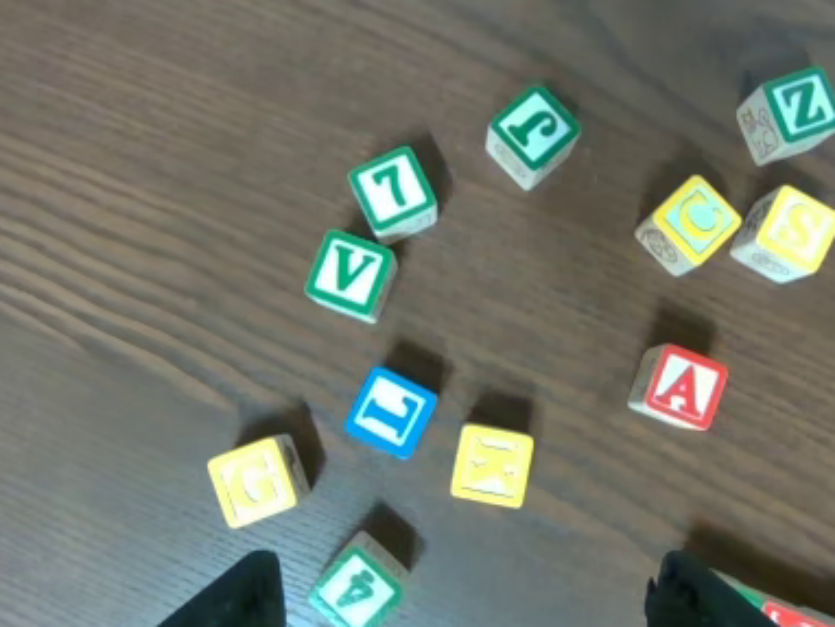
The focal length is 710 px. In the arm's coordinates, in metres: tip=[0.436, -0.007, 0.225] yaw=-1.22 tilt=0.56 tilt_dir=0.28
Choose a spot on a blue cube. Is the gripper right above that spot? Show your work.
Blue cube: pixel (396, 405)
Spot straight below the gripper: (436, 469)
Offset right in the image ≈ -0.017 m
Offset up in the image ≈ 0.029 m
Image right, in the arm's axes = (cos(yaw), sin(yaw)) = (cos(-1.22), sin(-1.22)) = (0.344, -0.939)
Image up, in the arm's axes = (-sin(yaw), cos(yaw)) = (0.939, 0.344)
Move = offset right × image right + offset up × image up = -0.017 × (0.344, -0.939) + 0.029 × (0.939, 0.344) = (0.021, 0.026) m
Target = tip + move = (0.436, -0.007) + (0.021, 0.026) = (0.457, 0.019) m
Length of the move = √(0.021² + 0.026²) = 0.033 m
Lined up (within 0.02 m)? 0.033 ≥ 0.02, so no
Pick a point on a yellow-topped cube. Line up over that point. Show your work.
Yellow-topped cube: pixel (691, 223)
Spot straight below the gripper: (436, 469)
Offset right in the image ≈ 0.108 m
Offset up in the image ≈ 0.108 m
Image right, in the arm's axes = (cos(yaw), sin(yaw)) = (cos(-1.22), sin(-1.22)) = (0.344, -0.939)
Image up, in the arm's axes = (-sin(yaw), cos(yaw)) = (0.939, 0.344)
Move = offset right × image right + offset up × image up = 0.108 × (0.344, -0.939) + 0.108 × (0.939, 0.344) = (0.139, -0.064) m
Target = tip + move = (0.436, -0.007) + (0.139, -0.064) = (0.575, -0.071) m
Length of the move = √(0.139² + (-0.064)²) = 0.153 m
Lined up before moving (within 0.02 m)? 0.153 ≥ 0.02, so no
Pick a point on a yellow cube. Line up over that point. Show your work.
Yellow cube: pixel (492, 451)
Spot straight below the gripper: (436, 469)
Offset right in the image ≈ 0.023 m
Offset up in the image ≈ 0.011 m
Image right, in the arm's axes = (cos(yaw), sin(yaw)) = (cos(-1.22), sin(-1.22)) = (0.344, -0.939)
Image up, in the arm's axes = (-sin(yaw), cos(yaw)) = (0.939, 0.344)
Move = offset right × image right + offset up × image up = 0.023 × (0.344, -0.939) + 0.011 × (0.939, 0.344) = (0.018, -0.018) m
Target = tip + move = (0.436, -0.007) + (0.018, -0.018) = (0.454, -0.025) m
Length of the move = √(0.018² + (-0.018)²) = 0.025 m
Lined up before moving (within 0.02 m)? 0.025 ≥ 0.02, so no
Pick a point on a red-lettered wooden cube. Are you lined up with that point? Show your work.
Red-lettered wooden cube: pixel (678, 385)
Spot straight below the gripper: (436, 469)
Offset right in the image ≈ 0.101 m
Offset up in the image ≈ 0.038 m
Image right, in the arm's axes = (cos(yaw), sin(yaw)) = (cos(-1.22), sin(-1.22)) = (0.344, -0.939)
Image up, in the arm's axes = (-sin(yaw), cos(yaw)) = (0.939, 0.344)
Move = offset right × image right + offset up × image up = 0.101 × (0.344, -0.939) + 0.038 × (0.939, 0.344) = (0.070, -0.082) m
Target = tip + move = (0.436, -0.007) + (0.070, -0.082) = (0.506, -0.089) m
Length of the move = √(0.070² + (-0.082)²) = 0.108 m
Lined up (within 0.02 m)? 0.108 ≥ 0.02, so no
